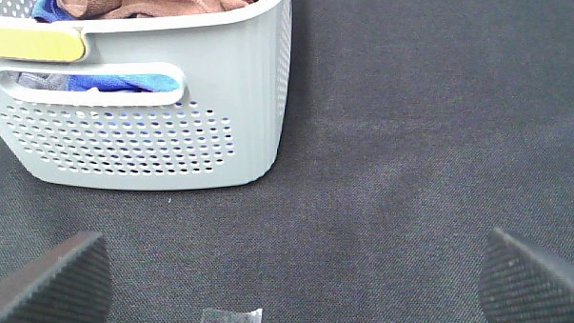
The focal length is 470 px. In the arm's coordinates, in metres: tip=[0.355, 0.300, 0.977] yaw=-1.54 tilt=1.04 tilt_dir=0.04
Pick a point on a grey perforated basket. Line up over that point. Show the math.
Grey perforated basket: pixel (232, 76)
Spot straight below the gripper: below the image
Offset right in the image ≈ -0.041 m
Offset up in the image ≈ 0.181 m
Image right, in the arm's axes = (cos(yaw), sin(yaw)) = (cos(-1.54), sin(-1.54)) = (0.031, -1.000)
Image up, in the arm's axes = (-sin(yaw), cos(yaw)) = (1.000, 0.031)
Move = offset right × image right + offset up × image up = -0.041 × (0.031, -1.000) + 0.181 × (1.000, 0.031) = (0.180, 0.047) m
Goal = tip + move = (0.355, 0.300) + (0.180, 0.047) = (0.535, 0.347) m
Length of the move = √(0.180² + 0.047²) = 0.186 m
Lined up to begin with (within 0.02 m)? 0.186 ≥ 0.02, so no
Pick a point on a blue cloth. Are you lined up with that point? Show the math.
Blue cloth: pixel (118, 85)
Spot straight below the gripper: below the image
Offset right in the image ≈ -0.134 m
Offset up in the image ≈ 0.207 m
Image right, in the arm's axes = (cos(yaw), sin(yaw)) = (cos(-1.54), sin(-1.54)) = (0.031, -1.000)
Image up, in the arm's axes = (-sin(yaw), cos(yaw)) = (1.000, 0.031)
Move = offset right × image right + offset up × image up = -0.134 × (0.031, -1.000) + 0.207 × (1.000, 0.031) = (0.203, 0.140) m
Goal = tip + move = (0.355, 0.300) + (0.203, 0.140) = (0.558, 0.440) m
Length of the move = √(0.203² + 0.140²) = 0.247 m
Lined up (within 0.02 m)? 0.247 ≥ 0.02, so no
